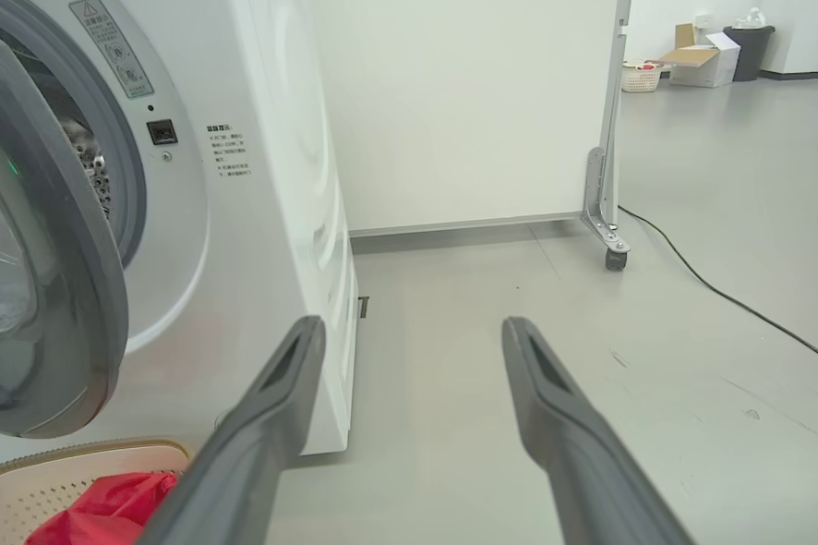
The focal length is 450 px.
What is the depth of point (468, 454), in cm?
64.3
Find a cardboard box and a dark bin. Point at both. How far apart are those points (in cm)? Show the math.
Cardboard box: pixel (705, 61), depth ≈ 247.2 cm
Dark bin: pixel (751, 38), depth ≈ 241.9 cm
Difference in the image plane ≈ 26.5 cm
Depth difference = 247.2 - 241.9 = 5.3 cm
Total distance = sqrt(difference in the image plane^2 + depth difference^2) = sqrt(26.5^2 + 5.3^2) = 27.0 cm
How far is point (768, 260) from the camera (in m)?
0.96
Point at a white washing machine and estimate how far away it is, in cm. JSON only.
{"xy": [172, 165], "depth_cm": 41.7}
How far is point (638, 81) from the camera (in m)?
2.60
